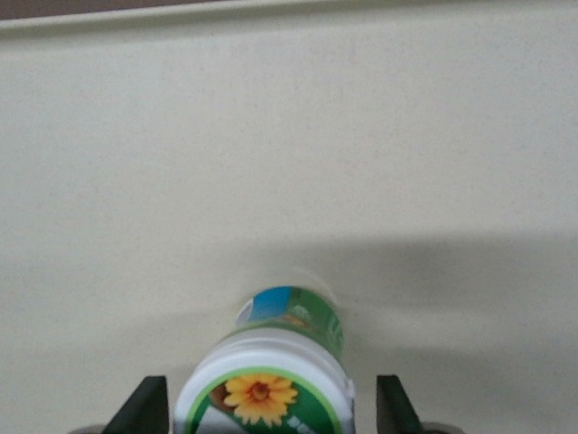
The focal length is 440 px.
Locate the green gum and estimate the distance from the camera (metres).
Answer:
(269, 416), 0.121 metres

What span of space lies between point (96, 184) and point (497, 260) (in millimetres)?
190

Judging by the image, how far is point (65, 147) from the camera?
0.211 meters

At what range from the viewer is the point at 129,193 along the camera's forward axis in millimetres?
210

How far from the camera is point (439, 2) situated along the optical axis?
191 mm

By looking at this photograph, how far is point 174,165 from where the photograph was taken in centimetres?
20.7

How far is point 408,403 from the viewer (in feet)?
0.383

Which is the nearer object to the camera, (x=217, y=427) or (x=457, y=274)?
(x=217, y=427)

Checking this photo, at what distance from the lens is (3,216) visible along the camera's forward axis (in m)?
0.216

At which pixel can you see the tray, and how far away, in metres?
(102, 167), 0.210 metres

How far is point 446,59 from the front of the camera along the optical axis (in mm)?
193

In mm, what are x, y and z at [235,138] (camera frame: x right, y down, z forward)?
(-24, -36, 204)

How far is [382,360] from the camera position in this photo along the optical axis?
207 millimetres

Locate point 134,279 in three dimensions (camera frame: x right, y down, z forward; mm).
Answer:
(-75, 30, 213)

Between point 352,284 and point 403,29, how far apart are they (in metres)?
0.116

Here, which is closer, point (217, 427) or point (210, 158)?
point (217, 427)

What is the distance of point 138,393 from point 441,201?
5.74 inches

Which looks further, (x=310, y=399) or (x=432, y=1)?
(x=432, y=1)

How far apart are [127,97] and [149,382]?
0.132m
